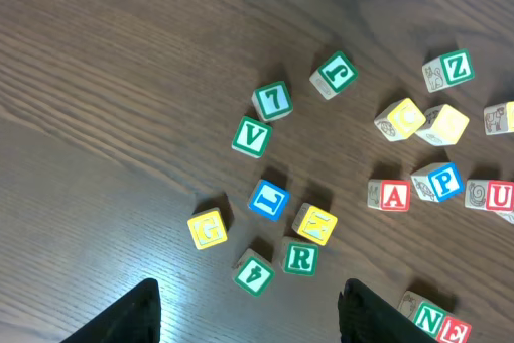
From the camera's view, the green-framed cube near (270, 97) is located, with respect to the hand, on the right.
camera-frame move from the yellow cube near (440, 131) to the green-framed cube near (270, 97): 0.167 m left, 0.030 m up and 0.011 m back
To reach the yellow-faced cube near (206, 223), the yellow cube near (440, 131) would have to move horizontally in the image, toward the left.
